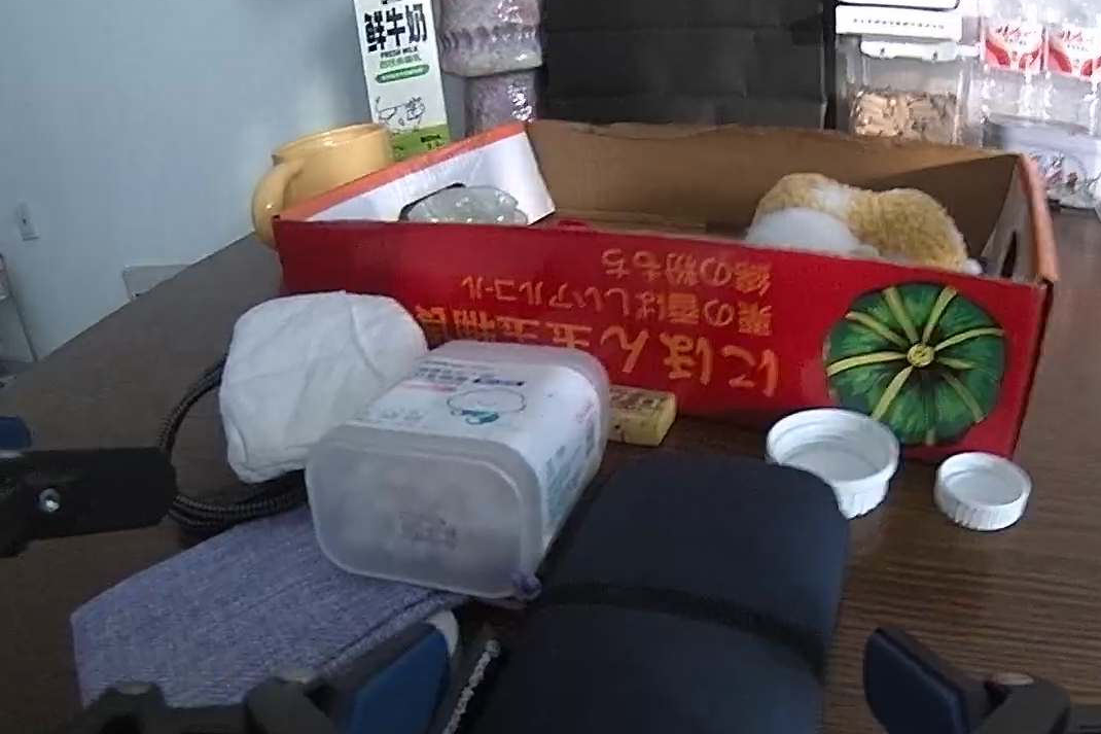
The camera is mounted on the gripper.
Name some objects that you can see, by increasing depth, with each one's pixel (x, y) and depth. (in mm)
1. clear plastic container: [461, 477]; 181 mm
2. white plastic lid: [975, 491]; 227 mm
3. white plastic lid: [854, 453]; 241 mm
4. red cardboard box: [640, 266]; 256 mm
5. white cloth bundle: [297, 369]; 256 mm
6. yellow plush toy: [907, 225]; 332 mm
7. yellow mug: [307, 167]; 480 mm
8. clear plastic container: [904, 88]; 557 mm

